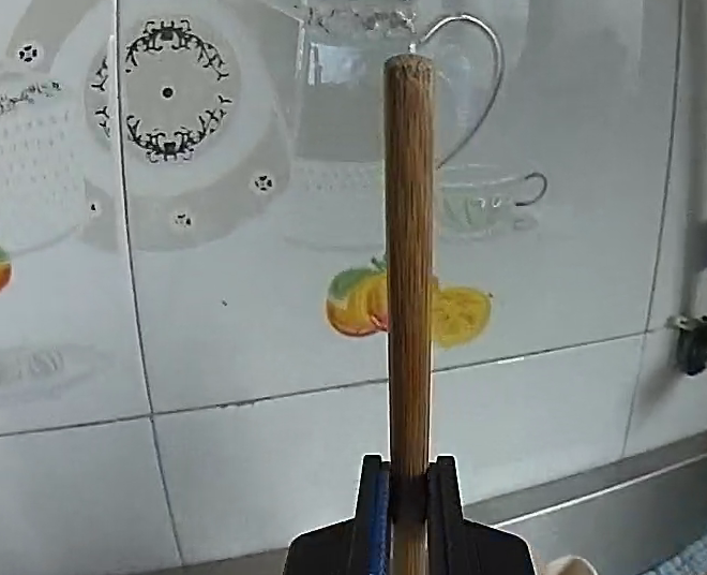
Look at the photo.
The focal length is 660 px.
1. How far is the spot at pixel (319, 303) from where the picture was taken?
34.7 cm
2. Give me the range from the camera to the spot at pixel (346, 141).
32.3 cm
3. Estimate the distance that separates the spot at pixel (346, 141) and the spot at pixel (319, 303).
8.5 cm
